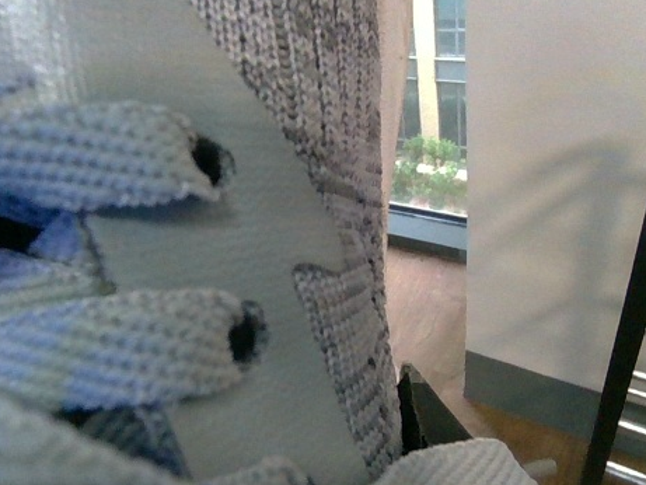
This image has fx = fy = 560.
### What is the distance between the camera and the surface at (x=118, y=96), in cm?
Approximately 6 centimetres.

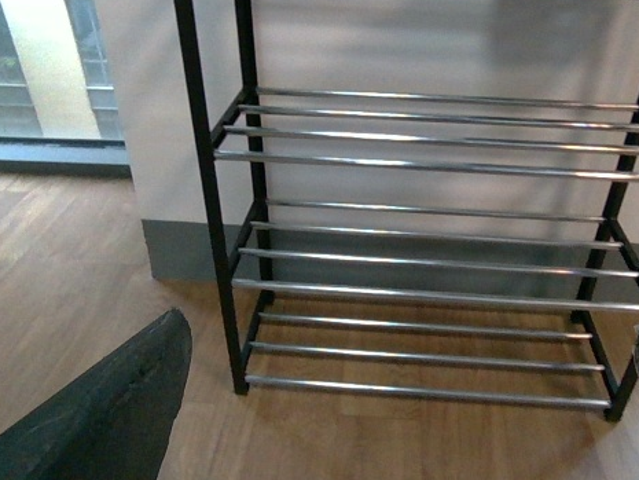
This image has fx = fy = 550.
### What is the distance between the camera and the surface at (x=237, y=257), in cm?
Approximately 72 centimetres.

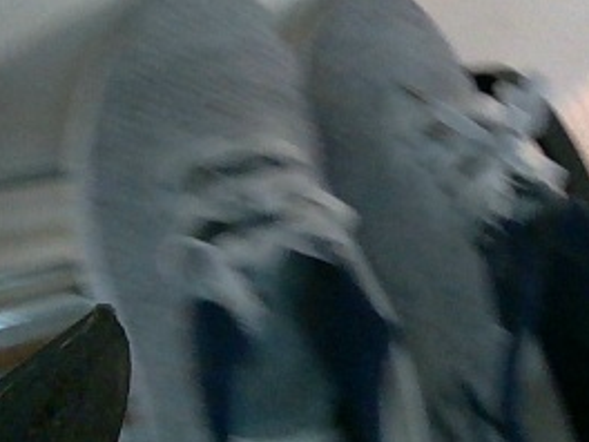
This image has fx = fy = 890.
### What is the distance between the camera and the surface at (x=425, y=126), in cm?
Approximately 33 centimetres.

